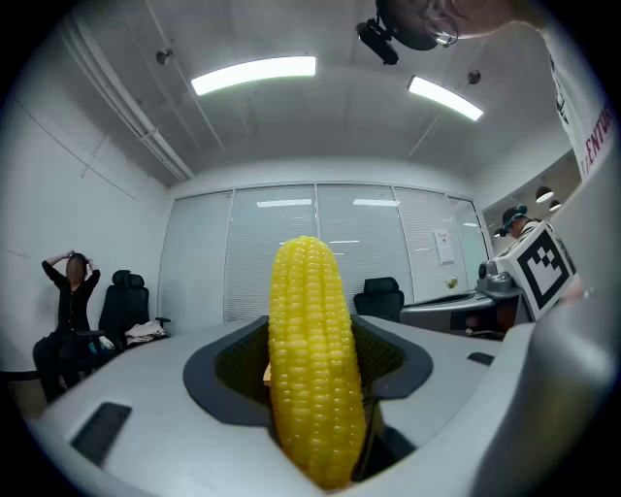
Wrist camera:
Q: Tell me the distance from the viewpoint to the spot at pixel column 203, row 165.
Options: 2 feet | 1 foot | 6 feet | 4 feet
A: 6 feet
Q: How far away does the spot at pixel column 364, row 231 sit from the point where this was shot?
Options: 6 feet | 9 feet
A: 6 feet
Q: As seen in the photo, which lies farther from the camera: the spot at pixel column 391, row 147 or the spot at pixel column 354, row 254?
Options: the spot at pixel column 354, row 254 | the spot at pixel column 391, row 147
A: the spot at pixel column 391, row 147
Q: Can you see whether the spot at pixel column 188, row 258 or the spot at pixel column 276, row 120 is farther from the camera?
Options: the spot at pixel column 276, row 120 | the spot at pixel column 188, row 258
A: the spot at pixel column 276, row 120
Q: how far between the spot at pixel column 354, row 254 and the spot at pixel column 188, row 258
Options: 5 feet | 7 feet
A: 7 feet
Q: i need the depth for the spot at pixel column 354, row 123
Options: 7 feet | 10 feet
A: 7 feet
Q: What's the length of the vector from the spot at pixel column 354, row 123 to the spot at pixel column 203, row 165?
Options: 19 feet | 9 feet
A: 9 feet
